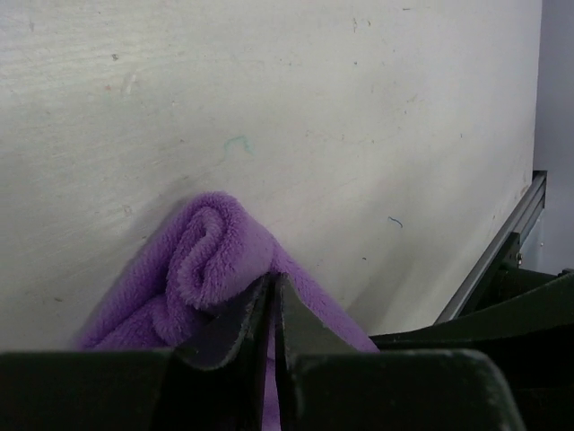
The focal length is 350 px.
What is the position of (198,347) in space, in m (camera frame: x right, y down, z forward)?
(-0.020, 0.027, 0.073)

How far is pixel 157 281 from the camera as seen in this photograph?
0.13 metres

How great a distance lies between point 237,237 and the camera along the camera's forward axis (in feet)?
0.41

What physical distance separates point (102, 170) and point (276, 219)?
3.18 inches

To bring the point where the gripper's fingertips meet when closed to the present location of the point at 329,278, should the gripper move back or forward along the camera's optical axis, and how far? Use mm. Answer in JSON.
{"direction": "forward", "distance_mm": 59}

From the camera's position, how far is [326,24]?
0.18 m

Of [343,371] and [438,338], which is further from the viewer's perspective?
[438,338]

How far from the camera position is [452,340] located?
163 millimetres

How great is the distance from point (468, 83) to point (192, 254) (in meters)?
0.32

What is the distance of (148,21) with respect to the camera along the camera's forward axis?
117 millimetres

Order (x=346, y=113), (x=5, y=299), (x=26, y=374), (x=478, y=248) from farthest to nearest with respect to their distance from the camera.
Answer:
(x=478, y=248) → (x=346, y=113) → (x=5, y=299) → (x=26, y=374)

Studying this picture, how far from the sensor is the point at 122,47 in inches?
4.41

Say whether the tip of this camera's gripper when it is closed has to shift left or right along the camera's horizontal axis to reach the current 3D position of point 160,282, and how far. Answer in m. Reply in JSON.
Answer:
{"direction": "left", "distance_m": 0.040}

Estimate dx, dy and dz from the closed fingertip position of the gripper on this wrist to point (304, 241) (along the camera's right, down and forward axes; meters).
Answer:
(0.014, -0.012, 0.039)

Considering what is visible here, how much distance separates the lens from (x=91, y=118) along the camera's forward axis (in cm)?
10.9

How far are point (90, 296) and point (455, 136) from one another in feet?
1.02

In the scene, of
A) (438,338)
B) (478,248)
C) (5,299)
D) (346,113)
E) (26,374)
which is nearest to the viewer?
(26,374)

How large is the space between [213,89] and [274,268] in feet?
0.25

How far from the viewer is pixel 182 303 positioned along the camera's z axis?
0.12 m

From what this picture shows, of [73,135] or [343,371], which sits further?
[73,135]

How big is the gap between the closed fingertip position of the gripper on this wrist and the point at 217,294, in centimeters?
3.6

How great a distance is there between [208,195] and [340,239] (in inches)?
3.93

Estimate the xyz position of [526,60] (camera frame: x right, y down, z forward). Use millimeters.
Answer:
(308, -208, 457)

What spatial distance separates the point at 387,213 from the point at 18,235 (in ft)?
0.68

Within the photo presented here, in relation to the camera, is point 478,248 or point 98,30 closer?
point 98,30

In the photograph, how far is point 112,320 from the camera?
11.8 cm

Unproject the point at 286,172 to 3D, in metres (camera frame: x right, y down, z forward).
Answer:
(-0.003, -0.022, 0.172)
